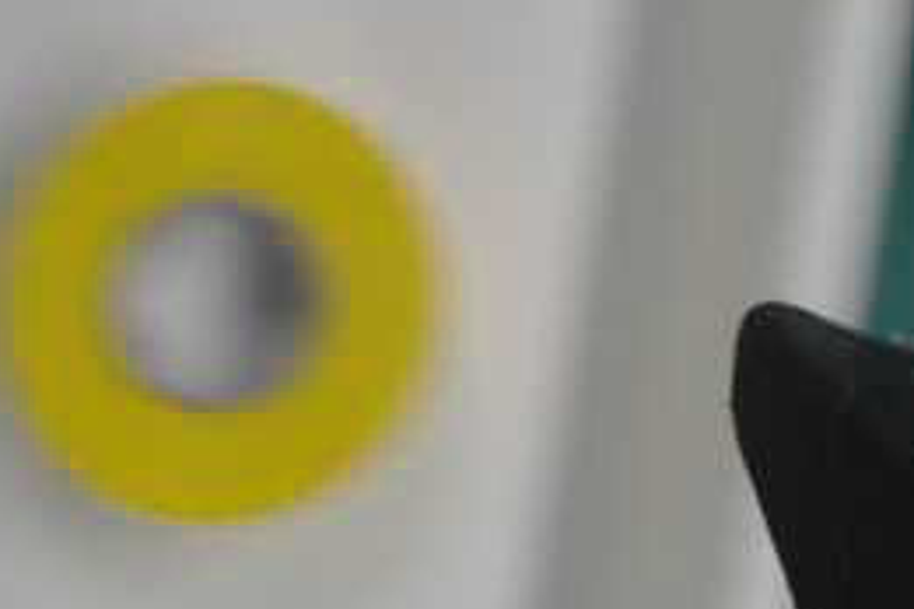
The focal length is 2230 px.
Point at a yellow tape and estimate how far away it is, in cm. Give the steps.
Location: (274, 152)
Opposite edges: (18, 399), (410, 203)
Apparent span = sqrt((410 - 18)**2 + (399 - 203)**2) = 438 px
Actual span ~ 7.3 cm
Depth = focal length * actual span / apparent span = 2230 * 7.3 / 438 = 37.2 cm
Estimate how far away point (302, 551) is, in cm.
38.7
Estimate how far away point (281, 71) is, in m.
0.390
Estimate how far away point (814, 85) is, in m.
0.350
